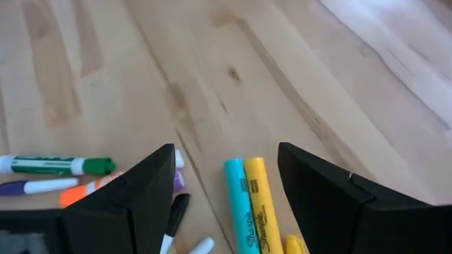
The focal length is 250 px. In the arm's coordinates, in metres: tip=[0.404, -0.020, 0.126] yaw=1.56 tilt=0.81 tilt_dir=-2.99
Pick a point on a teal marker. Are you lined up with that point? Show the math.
Teal marker: at (243, 218)
Spot straight below the gripper: (243, 192)
Offset right in the image ≈ -0.002 m
Offset up in the image ≈ -0.021 m
Image right, in the arm's axes = (cos(yaw), sin(yaw)) = (cos(1.56), sin(1.56)) = (0.011, 1.000)
Image up, in the arm's axes = (-sin(yaw), cos(yaw)) = (-1.000, 0.011)
Move = offset right × image right + offset up × image up = -0.002 × (0.011, 1.000) + (-0.021) × (-1.000, 0.011) = (0.021, -0.002) m
Goal = tip + move = (0.404, -0.020) + (0.021, -0.002) = (0.425, -0.022) m
Distance to move = √(0.021² + (-0.002)²) = 0.021 m
Lined up (within 0.02 m)? 0.021 ≥ 0.02, so no
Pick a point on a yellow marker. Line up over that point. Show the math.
Yellow marker: at (261, 202)
Spot straight below the gripper: (243, 192)
Offset right in the image ≈ 0.014 m
Offset up in the image ≈ -0.009 m
Image right, in the arm's axes = (cos(yaw), sin(yaw)) = (cos(1.56), sin(1.56)) = (0.011, 1.000)
Image up, in the arm's axes = (-sin(yaw), cos(yaw)) = (-1.000, 0.011)
Move = offset right × image right + offset up × image up = 0.014 × (0.011, 1.000) + (-0.009) × (-1.000, 0.011) = (0.009, 0.014) m
Goal = tip + move = (0.404, -0.020) + (0.009, 0.014) = (0.413, -0.006) m
Distance to move = √(0.009² + 0.014²) = 0.017 m
Already lined up (within 0.02 m)? 0.017 < 0.02, so yes
